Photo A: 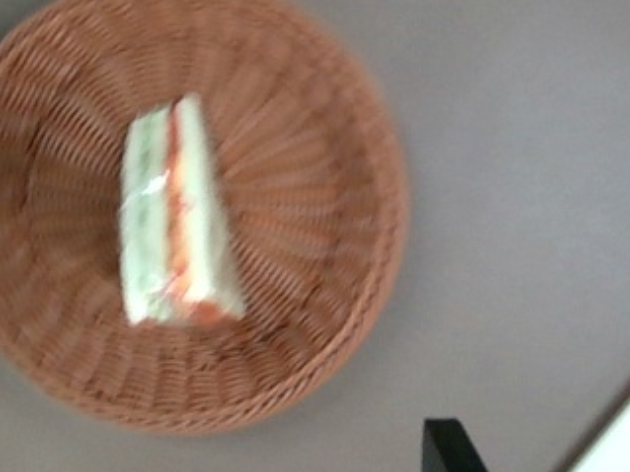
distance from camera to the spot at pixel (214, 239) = 453 millimetres.
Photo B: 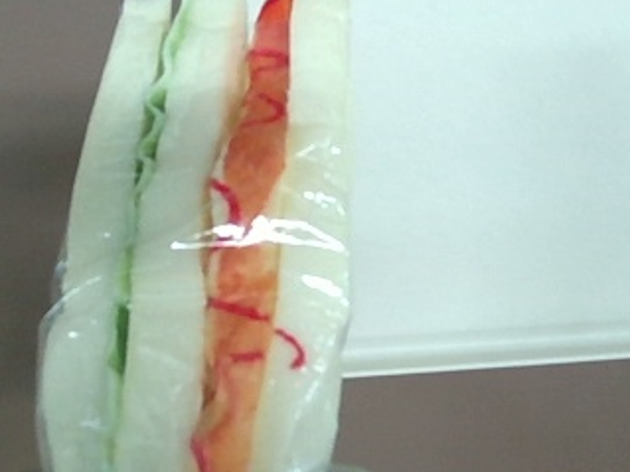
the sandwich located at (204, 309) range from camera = 128 millimetres.
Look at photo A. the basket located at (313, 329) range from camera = 513 millimetres.
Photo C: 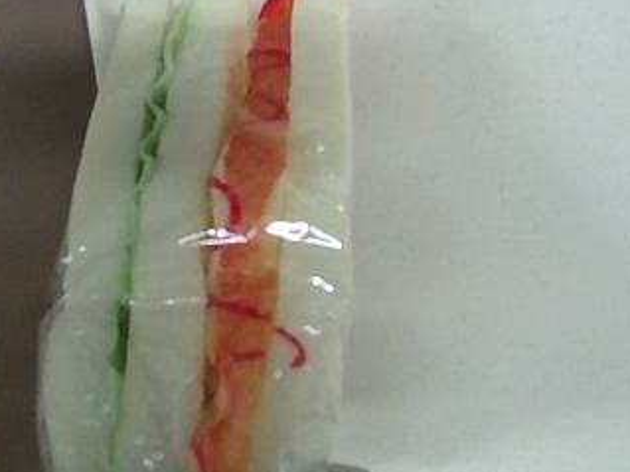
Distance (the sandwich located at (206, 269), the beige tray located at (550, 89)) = 124 millimetres.
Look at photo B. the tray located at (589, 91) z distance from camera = 394 millimetres.
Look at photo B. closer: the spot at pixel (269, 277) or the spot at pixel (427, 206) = The spot at pixel (269, 277).
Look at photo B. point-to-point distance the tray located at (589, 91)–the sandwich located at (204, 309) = 322 millimetres.
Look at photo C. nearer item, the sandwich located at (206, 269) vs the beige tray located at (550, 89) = The sandwich.
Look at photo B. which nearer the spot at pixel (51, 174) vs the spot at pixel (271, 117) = The spot at pixel (271, 117).
